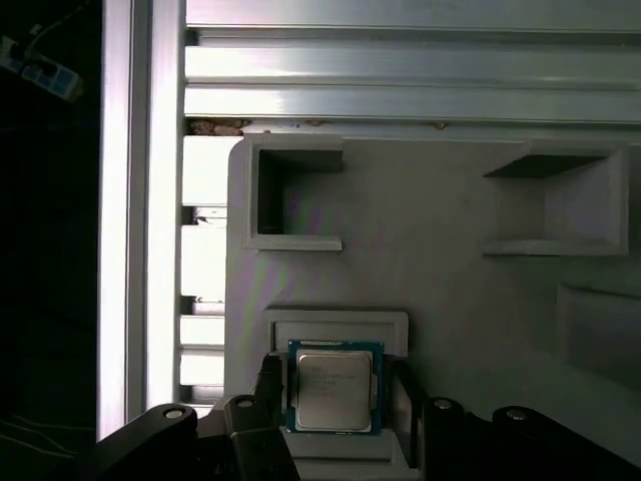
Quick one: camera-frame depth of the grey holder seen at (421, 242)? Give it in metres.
0.167 m
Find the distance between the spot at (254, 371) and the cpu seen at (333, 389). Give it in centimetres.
3.6 cm
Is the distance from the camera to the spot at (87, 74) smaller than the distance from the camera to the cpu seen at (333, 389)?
nope
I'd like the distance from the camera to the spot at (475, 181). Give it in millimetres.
167 mm
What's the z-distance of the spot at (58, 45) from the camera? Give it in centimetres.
100.9 cm
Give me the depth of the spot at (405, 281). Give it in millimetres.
168 mm
